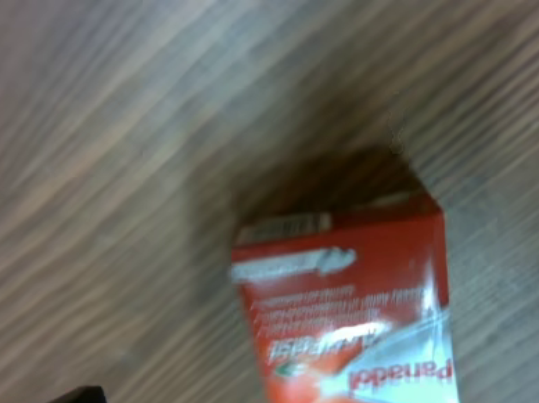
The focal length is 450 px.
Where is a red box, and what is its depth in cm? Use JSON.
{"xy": [340, 272], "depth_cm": 14.3}
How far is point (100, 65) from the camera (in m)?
0.147
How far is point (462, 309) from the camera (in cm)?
18.6
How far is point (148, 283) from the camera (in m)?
0.180
